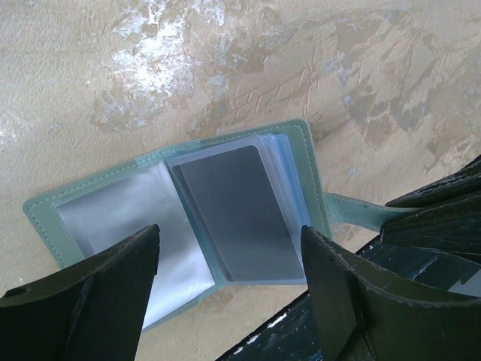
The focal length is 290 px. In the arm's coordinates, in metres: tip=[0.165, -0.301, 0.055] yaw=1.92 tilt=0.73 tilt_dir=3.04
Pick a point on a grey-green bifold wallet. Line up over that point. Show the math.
Grey-green bifold wallet: at (229, 198)
Going straight down, the gripper lands at: (218, 219)
Error right in the image ≈ 0.004 m
Error up in the image ≈ 0.013 m
Image right, in the arm's axes = (cos(yaw), sin(yaw)) = (cos(1.92), sin(1.92)) = (-0.342, 0.940)
Image up, in the arm's axes = (-sin(yaw), cos(yaw)) = (-0.940, -0.342)
Move = error right × image right + error up × image up = 0.004 × (-0.342, 0.940) + 0.013 × (-0.940, -0.342) = (-0.014, -0.001) m
Target = tip + move = (0.165, -0.301) + (-0.014, -0.001) = (0.151, -0.302) m
Length of the move = √((-0.014)² + (-0.001)²) = 0.014 m
Lined up already (within 0.02 m)? 0.014 < 0.02, so yes
